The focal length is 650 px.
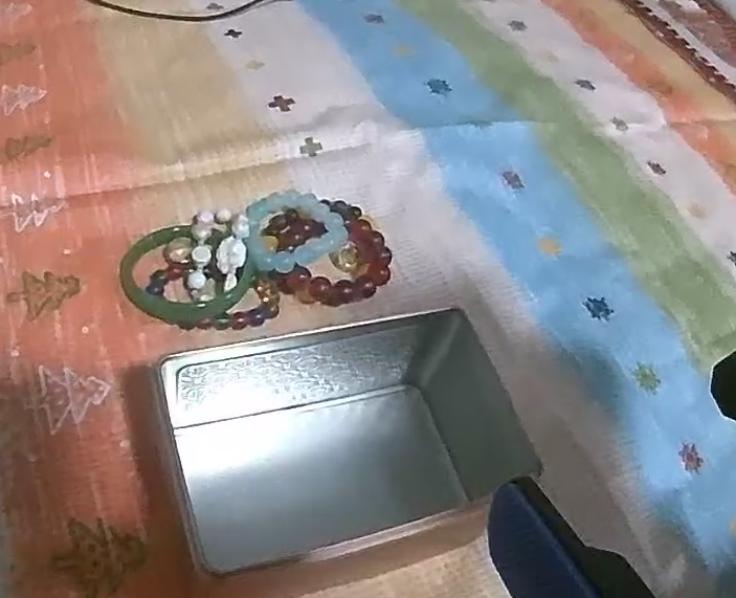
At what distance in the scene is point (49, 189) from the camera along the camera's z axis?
1.191ft

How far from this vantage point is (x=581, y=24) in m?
0.72

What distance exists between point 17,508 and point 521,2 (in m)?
0.74

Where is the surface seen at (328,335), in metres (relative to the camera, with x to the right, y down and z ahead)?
(-0.017, 0.016, 0.274)

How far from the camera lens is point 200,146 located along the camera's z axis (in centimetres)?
42.1

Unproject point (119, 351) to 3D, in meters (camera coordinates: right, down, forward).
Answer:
(-0.125, 0.027, 0.308)

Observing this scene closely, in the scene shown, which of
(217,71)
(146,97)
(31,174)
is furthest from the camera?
(217,71)

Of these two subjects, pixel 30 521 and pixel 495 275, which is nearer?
pixel 30 521

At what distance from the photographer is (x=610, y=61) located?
2.215ft

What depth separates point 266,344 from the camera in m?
0.26

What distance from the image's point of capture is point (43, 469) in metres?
0.26

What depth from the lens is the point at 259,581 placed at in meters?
0.21

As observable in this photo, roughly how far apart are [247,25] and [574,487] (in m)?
0.46

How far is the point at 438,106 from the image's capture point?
0.51 metres

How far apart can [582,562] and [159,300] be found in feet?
0.95

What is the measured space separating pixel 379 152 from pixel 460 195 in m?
0.07

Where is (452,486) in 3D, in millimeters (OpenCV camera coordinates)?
(44, 90, 305)

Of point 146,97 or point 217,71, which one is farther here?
point 217,71

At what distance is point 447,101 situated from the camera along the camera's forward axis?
518mm

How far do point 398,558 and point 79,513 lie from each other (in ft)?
0.46

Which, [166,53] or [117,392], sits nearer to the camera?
[117,392]

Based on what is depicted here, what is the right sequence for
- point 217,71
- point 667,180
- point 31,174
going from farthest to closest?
point 667,180, point 217,71, point 31,174

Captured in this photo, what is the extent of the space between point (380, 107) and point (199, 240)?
0.20m
